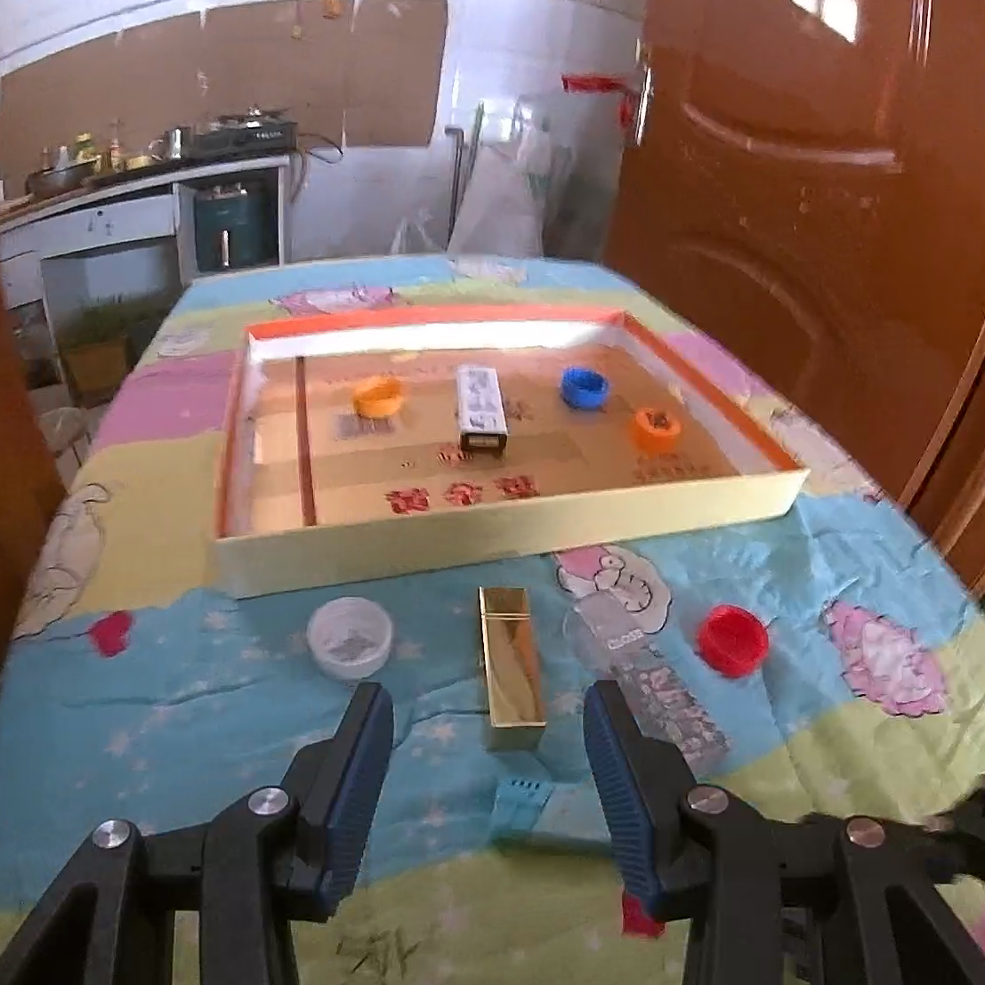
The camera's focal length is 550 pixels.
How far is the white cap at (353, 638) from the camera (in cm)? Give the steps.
True size ≈ 3.2 cm
Edges: (309, 653), (393, 625)
Size in pixels = √((393 − 309)² + (653 − 625)²) = 89 px
Depth = focal length × true size / size in pixels = 550 × 3.2 / 89 = 19.8 cm
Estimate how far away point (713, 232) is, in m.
0.743
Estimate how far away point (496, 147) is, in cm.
133.8
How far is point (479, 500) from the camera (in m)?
0.265
